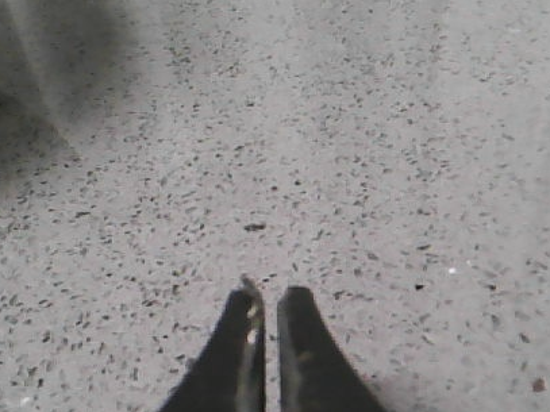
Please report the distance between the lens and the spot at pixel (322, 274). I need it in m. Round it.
about 0.18 m
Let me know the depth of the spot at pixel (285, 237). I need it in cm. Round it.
about 19 cm
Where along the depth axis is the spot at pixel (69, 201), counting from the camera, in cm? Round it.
about 21 cm
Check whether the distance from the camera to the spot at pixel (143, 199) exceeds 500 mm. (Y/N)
N
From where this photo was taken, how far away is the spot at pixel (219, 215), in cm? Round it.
about 20 cm
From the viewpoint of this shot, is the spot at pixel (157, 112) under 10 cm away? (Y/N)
N
